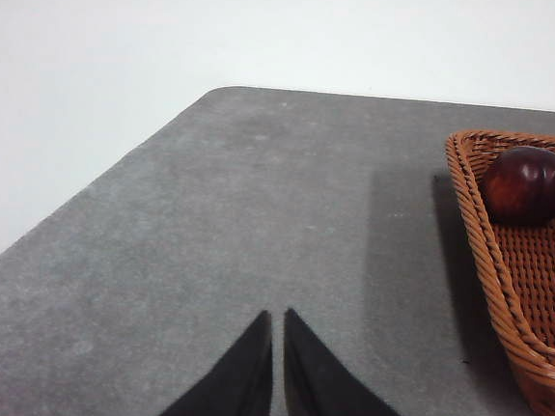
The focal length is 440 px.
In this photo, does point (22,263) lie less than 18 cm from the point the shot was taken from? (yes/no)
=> no
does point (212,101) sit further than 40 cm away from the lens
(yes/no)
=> yes
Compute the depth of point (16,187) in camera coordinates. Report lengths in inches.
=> 34.6 in
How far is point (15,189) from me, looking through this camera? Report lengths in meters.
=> 0.879 m
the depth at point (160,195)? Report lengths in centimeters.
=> 41.9 cm
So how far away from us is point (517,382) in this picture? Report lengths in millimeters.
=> 226 mm
